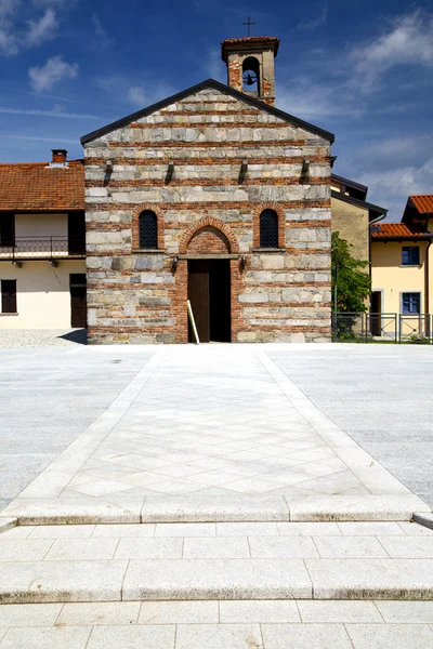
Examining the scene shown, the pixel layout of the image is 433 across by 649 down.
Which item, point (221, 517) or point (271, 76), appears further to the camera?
point (271, 76)

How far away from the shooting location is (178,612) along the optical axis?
3.33 meters

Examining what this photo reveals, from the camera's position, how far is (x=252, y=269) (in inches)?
780

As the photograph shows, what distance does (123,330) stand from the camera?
19.9 metres

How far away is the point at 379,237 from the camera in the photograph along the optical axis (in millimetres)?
32406

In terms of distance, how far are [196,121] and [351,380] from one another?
11.5 metres

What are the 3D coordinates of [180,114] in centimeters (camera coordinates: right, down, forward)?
(-118, -684, 1953)

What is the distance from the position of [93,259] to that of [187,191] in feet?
12.5

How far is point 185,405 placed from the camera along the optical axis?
8.94 meters

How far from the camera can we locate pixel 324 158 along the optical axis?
64.5 feet

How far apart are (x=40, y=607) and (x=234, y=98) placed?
60.4ft

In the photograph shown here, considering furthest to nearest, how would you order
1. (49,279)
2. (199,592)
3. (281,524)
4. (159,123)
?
1. (49,279)
2. (159,123)
3. (281,524)
4. (199,592)

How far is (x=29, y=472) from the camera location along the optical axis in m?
5.59

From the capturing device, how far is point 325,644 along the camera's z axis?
3.02 m

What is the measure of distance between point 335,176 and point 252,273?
13976 mm

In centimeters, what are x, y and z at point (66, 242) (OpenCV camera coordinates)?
(-785, -428, 3148)

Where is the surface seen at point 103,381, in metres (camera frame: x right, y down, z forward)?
(-2.19, 1.10, 11.63)

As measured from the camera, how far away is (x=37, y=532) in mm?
4281

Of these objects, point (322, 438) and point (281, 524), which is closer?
point (281, 524)

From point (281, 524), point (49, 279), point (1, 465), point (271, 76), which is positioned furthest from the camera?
point (49, 279)

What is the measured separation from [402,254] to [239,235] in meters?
16.6

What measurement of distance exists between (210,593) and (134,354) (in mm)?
13645

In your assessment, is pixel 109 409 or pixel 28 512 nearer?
pixel 28 512
